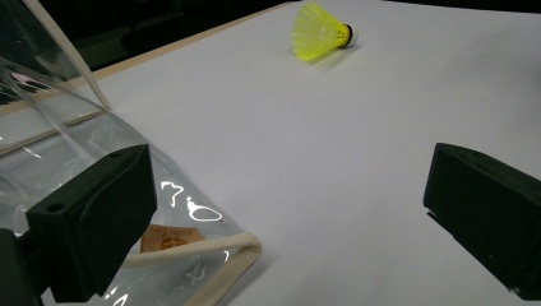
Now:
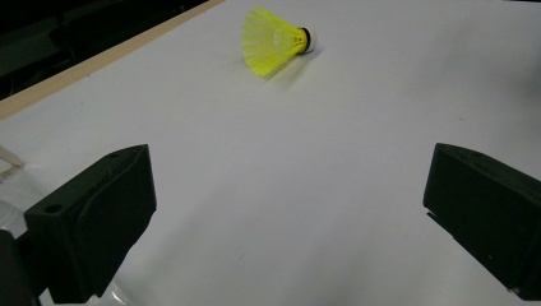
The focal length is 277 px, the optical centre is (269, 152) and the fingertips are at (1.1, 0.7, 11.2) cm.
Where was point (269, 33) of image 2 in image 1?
[317, 27]
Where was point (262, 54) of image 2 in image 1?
[308, 44]
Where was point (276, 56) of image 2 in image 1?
[321, 46]
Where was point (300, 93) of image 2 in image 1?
[339, 75]
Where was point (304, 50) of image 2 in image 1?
[345, 44]
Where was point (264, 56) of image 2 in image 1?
[310, 47]
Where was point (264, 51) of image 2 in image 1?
[311, 42]
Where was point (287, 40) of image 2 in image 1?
[332, 33]
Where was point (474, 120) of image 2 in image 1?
[497, 105]
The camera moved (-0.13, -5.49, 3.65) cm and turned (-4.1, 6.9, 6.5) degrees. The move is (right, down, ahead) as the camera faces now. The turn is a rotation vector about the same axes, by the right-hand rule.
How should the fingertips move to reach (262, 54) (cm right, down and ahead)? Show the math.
Match in image 1: (308, 44)
Lens distortion: small
Corrected for the turn = (308, 44) rotated by (4.1, -6.9, -6.5) degrees = (261, 19)
Shift in y = 19 - 54 = -35 px
Pixels from centre = 19 - 152 = -133 px
Depth = (focal length * move down - pixels from centre * move ahead) / shift = (277 * (-5.49) - (-133) * 3.65) / (-35) = (-1520.73 - (-485.45)) / (-35) = -1035.28 / (-35) = 29.6 cm
Right of the camera = (x - centre x) * depth / focal length = (262 - 269) * 29.6 / 277 = -0.7 cm
Down from the camera = (y - centre y) * depth / focal length = (54 - 152) * 29.6 / 277 = -10.5 cm
From the fingertips = (right, down, depth) - fingertips = (-0.7, -10.5, 29.6) - (1.1, 0.7, 11.2) = (-1.8, -11.2, 18.4) cm
Would closing now pinch that exact spot? no
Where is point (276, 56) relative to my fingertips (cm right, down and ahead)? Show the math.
Match in image 1: (321, 46)
Lens distortion: small
Corrected for the turn = (321, 46) rotated by (4.1, -6.9, -6.5) degrees = (275, 21)
Shift in y = 21 - 56 = -35 px
Pixels from centre = 21 - 152 = -131 px
Depth = (focal length * move down - pixels from centre * move ahead) / shift = (277 * (-5.49) - (-131) * 3.65) / (-35) = (-1520.73 - (-478.15)) / (-35) = -1042.58 / (-35) = 29.8 cm
Right of the camera = (x - centre x) * depth / focal length = (276 - 269) * 29.8 / 277 = 0.8 cm
Down from the camera = (y - centre y) * depth / focal length = (56 - 152) * 29.8 / 277 = -10.3 cm
From the fingertips = (right, down, depth) - fingertips = (0.8, -10.3, 29.8) - (1.1, 0.7, 11.2) = (-0.3, -11.0, 18.6) cm
Would closing now pinch that exact spot? no
